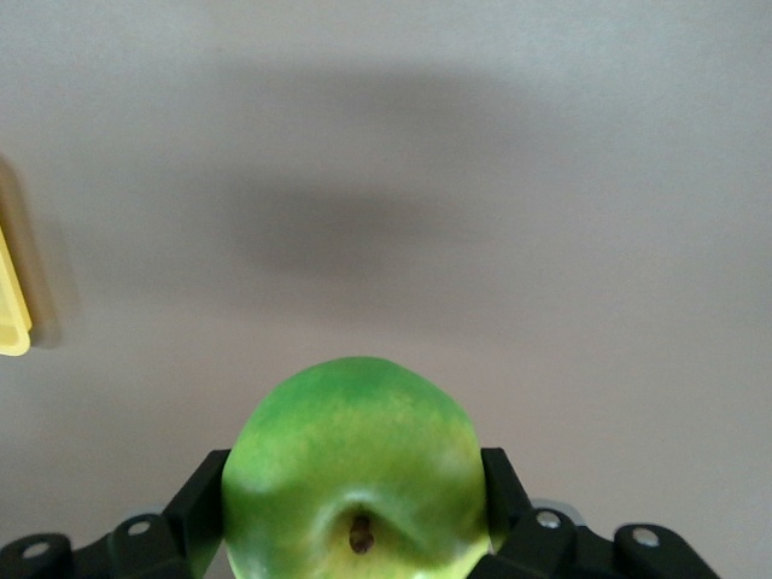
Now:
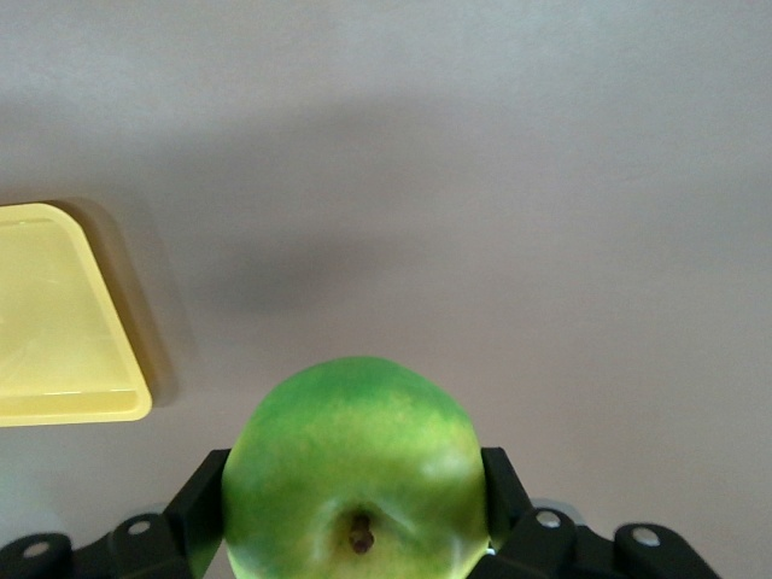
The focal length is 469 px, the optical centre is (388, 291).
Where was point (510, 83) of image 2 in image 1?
[365, 136]
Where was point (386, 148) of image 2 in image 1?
[255, 169]
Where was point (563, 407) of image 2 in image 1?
hidden
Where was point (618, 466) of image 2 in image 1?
hidden
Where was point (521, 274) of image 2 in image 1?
[365, 303]
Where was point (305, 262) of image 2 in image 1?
[179, 251]
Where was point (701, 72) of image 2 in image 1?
[530, 164]
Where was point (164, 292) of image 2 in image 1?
[56, 250]
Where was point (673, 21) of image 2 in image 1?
[508, 114]
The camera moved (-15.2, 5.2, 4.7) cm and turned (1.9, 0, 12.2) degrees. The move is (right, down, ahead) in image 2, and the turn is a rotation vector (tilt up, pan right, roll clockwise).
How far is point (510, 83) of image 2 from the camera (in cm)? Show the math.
Match in image 1: (365, 136)
Lens distortion: small
Corrected for the turn = (365, 136) rotated by (-1.9, 0, -12.2) degrees = (335, 161)
Shift in x = 335 − 510 = -175 px
Pixels from centre = 335 − 388 = -53 px
Depth = (focal length × move right − pixels from centre × move ahead) ÷ shift = (469 × (-15.2) − (-53) × 4.7) ÷ (-175) = (-7128.8 − (-249.1)) ÷ (-175) = -6879.7 ÷ (-175) = 39.3 cm
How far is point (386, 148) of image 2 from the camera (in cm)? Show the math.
Match in image 1: (255, 169)
Lens distortion: small
Corrected for the turn = (255, 169) rotated by (-1.9, 0, -12.2) degrees = (235, 216)
Shift in x = 235 − 386 = -151 px
Pixels from centre = 235 − 388 = -153 px
Depth = (focal length × move right − pixels from centre × move ahead) ÷ shift = (469 × (-15.2) − (-153) × 4.7) ÷ (-151) = (-7128.8 − (-719.1)) ÷ (-151) = -6409.7 ÷ (-151) = 42.4 cm
